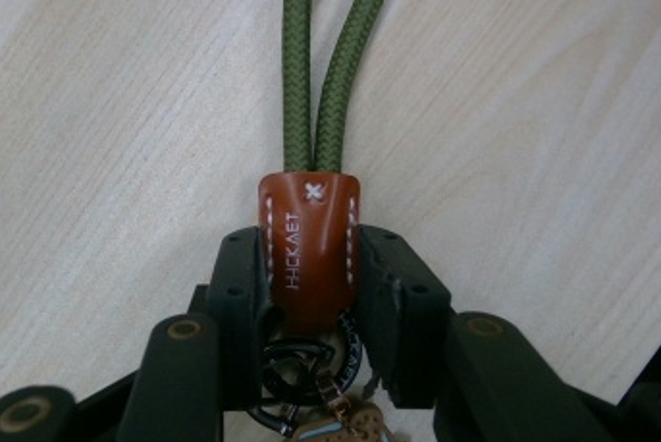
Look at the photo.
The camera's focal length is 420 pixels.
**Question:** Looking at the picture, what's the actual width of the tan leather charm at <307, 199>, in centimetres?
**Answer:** roughly 1.9 cm

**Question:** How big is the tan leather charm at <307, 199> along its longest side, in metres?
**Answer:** roughly 0.034 m

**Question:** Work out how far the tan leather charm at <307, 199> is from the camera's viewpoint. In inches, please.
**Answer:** roughly 3.3 in

